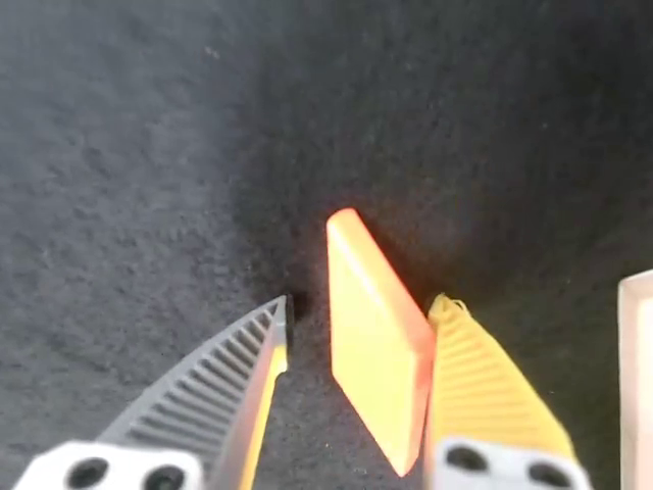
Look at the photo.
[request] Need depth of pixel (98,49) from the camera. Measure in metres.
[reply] 0.076 metres.
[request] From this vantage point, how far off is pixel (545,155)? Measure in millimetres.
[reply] 91 millimetres.
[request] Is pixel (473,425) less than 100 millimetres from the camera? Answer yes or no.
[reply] Yes.
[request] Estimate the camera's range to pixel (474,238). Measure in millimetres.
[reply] 100 millimetres.
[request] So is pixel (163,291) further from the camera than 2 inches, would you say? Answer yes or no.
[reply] Yes.
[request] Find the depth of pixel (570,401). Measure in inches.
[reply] 5.1 inches.
